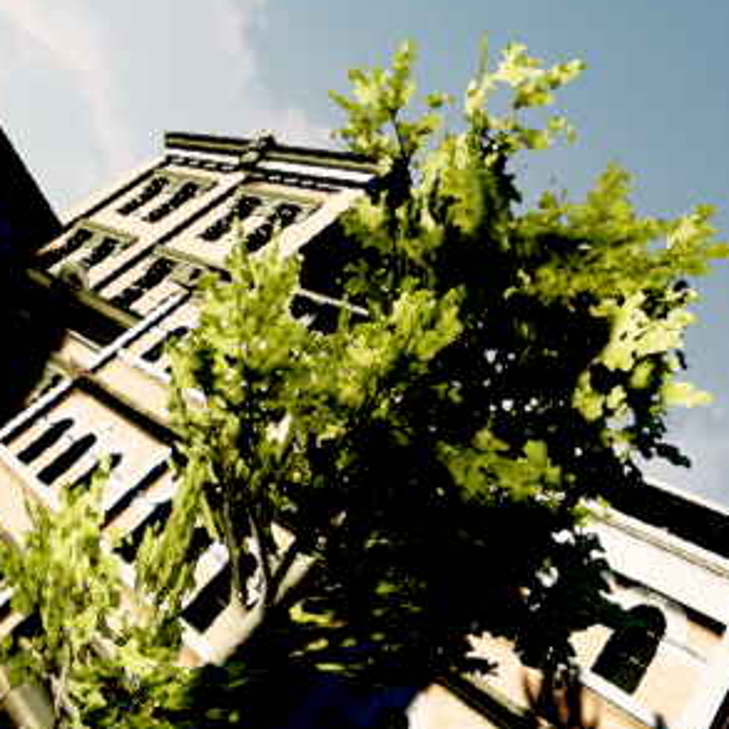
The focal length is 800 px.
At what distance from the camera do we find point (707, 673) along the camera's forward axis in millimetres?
9739

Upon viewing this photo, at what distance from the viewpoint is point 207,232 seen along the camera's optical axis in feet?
71.1

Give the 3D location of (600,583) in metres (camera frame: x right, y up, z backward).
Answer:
(1.93, -1.69, -6.88)

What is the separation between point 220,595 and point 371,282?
496cm

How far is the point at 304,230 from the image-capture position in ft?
62.3

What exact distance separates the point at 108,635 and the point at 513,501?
13.7ft

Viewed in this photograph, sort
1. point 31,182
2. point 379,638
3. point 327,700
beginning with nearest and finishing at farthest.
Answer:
point 379,638
point 327,700
point 31,182

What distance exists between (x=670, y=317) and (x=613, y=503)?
152 inches

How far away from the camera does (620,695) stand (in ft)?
32.8

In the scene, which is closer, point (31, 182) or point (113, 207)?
point (31, 182)

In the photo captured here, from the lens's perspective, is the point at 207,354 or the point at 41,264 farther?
the point at 41,264

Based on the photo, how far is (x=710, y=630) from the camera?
33.5 feet

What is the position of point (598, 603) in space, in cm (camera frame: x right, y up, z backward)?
(189, -183, -685)

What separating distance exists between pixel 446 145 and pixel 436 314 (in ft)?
6.51

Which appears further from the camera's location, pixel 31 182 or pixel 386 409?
pixel 31 182

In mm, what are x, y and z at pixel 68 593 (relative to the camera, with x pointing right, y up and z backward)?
(-2366, -1735, -6800)

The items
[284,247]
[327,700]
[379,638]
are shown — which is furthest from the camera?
[284,247]

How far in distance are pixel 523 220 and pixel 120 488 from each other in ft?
27.1

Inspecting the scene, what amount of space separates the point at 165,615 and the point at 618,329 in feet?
14.5

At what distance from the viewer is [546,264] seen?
7.53 m

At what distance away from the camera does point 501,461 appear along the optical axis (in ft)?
20.9

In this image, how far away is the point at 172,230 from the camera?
21820 millimetres

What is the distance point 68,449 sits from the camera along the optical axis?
14799mm
